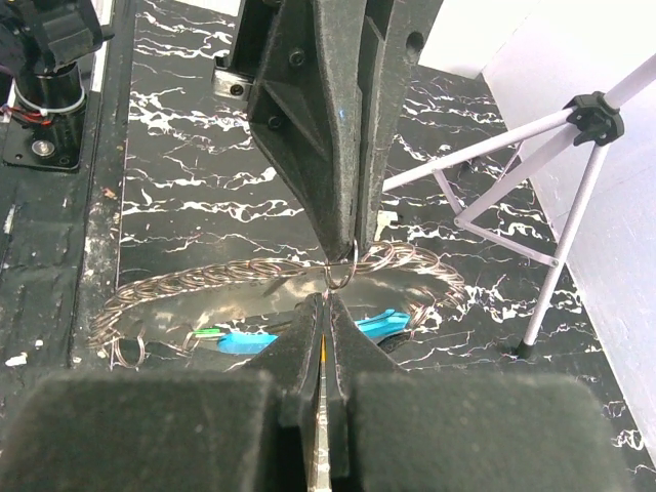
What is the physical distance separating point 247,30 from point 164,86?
0.442 meters

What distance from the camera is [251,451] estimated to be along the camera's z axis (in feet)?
0.103

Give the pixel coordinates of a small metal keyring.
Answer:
[343, 269]

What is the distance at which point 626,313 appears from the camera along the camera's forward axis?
0.623 m

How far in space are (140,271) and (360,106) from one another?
35.7 centimetres

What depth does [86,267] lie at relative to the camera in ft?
1.342

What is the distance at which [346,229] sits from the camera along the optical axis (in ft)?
0.463

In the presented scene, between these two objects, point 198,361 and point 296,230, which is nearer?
point 198,361

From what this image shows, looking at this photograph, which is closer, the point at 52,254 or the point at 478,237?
the point at 52,254

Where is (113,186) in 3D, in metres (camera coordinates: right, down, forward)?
(-0.249, -0.074, 0.461)

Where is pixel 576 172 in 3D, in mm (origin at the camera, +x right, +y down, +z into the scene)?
(441, -138, 708)

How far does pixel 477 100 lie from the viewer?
2.754 ft

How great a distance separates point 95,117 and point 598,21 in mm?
805

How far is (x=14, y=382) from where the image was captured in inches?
13.34

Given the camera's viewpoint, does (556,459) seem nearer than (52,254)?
Yes

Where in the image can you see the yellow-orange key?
(324,354)

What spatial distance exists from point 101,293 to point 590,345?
2.294 feet

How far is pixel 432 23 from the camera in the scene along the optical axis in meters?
0.144

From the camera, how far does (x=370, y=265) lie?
15.8cm
